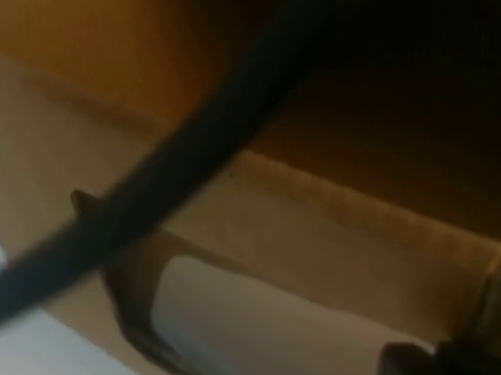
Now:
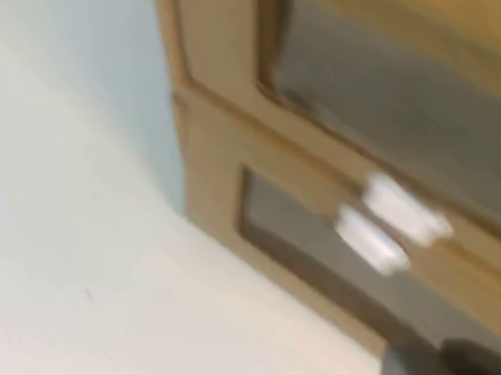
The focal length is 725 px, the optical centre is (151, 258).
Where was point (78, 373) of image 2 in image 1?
out of view
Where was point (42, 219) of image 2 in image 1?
out of view
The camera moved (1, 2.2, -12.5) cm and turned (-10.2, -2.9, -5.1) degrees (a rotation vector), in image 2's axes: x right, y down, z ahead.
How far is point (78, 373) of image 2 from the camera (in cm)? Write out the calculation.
Same point in image 1: out of view, so can't triangulate
Depth ≈ 51.0 cm
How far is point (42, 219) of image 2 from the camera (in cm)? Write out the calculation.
Same point in image 1: out of view, so can't triangulate
Depth ≈ 56.9 cm
